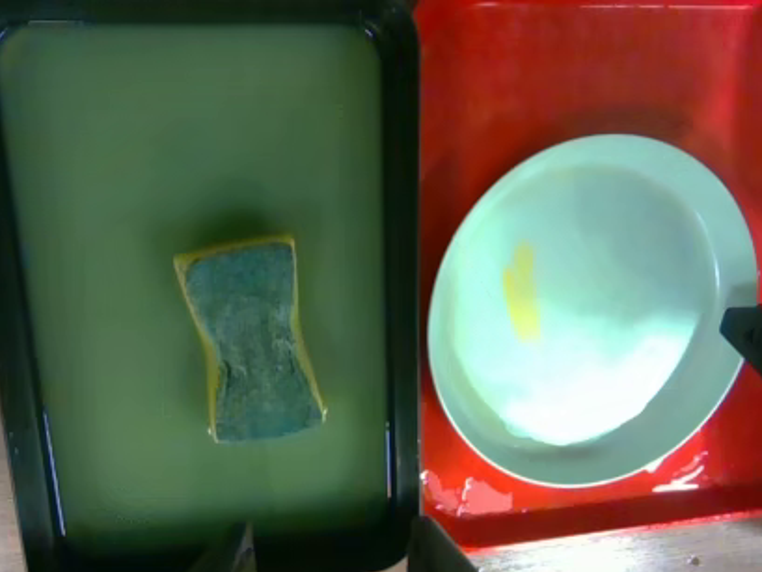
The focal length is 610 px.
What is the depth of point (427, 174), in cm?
30.1
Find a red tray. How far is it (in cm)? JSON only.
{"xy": [548, 71], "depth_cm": 30.1}
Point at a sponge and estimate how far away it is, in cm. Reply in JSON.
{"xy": [237, 278], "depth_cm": 27.4}
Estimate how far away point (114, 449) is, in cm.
30.5
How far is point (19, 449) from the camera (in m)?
0.267
